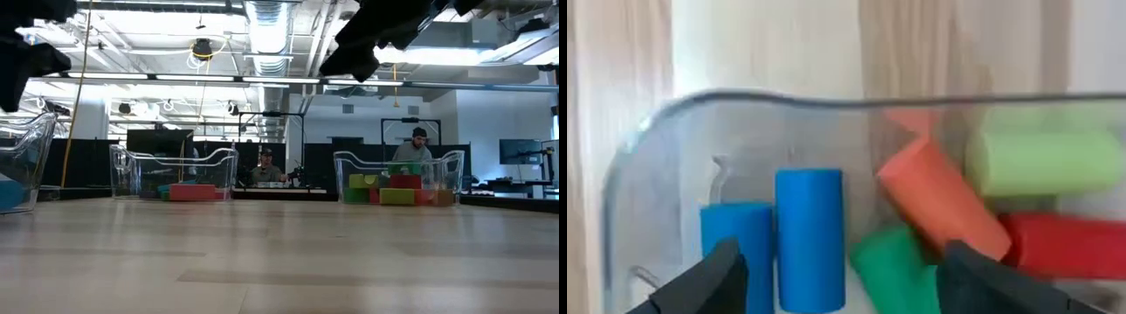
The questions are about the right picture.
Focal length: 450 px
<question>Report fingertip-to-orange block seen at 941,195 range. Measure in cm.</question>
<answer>10.0 centimetres.</answer>
